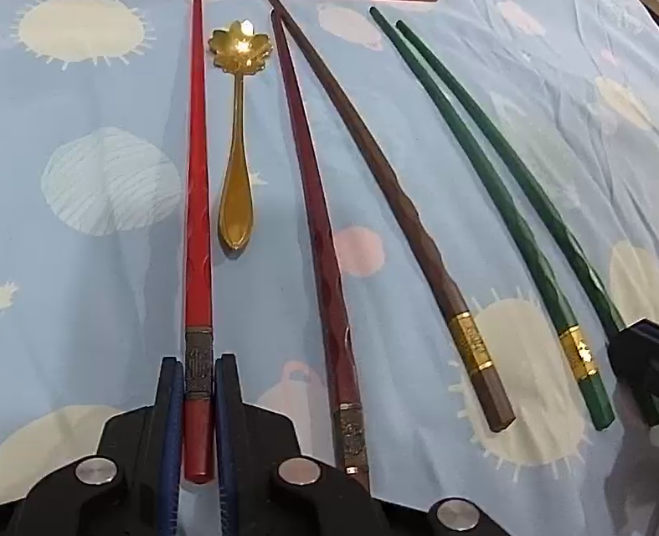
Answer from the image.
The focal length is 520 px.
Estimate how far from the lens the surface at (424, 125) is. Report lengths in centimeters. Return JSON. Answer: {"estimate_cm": 22.3}
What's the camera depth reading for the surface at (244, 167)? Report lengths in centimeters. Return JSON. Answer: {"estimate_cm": 18.1}
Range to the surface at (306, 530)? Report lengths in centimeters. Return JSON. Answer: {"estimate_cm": 7.1}
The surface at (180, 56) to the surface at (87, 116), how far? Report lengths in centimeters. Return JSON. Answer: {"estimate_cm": 5.6}
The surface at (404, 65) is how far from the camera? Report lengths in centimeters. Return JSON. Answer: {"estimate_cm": 24.7}
